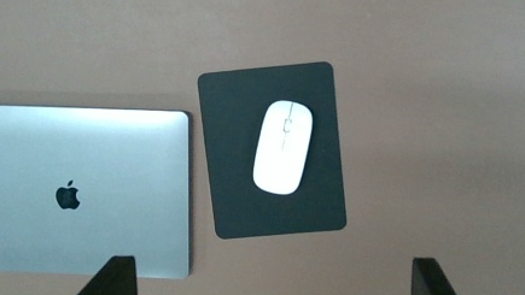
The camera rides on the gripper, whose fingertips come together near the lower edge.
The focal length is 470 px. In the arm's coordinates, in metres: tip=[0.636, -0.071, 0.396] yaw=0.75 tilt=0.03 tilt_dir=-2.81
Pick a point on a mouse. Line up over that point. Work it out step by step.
Mouse: pixel (284, 148)
Spot straight below the gripper: (303, 133)
Gap right in the image ~ -0.023 m
Gap up in the image ~ -0.018 m
Image right, in the arm's axes = (cos(yaw), sin(yaw)) = (cos(0.75), sin(0.75)) = (0.732, 0.682)
Image up, in the arm's axes = (-sin(yaw), cos(yaw)) = (-0.682, 0.732)
Move = gap right * image right + gap up * image up = -0.023 * (0.732, 0.682) + (-0.018) * (-0.682, 0.732) = (-0.005, -0.029) m
Target = tip + move = (0.636, -0.071) + (-0.005, -0.029) = (0.631, -0.100) m
Distance to move = sqrt((-0.005)**2 + (-0.029)**2) = 0.029 m
Lined up already (within 0.02 m)? 0.029 >= 0.02, so no
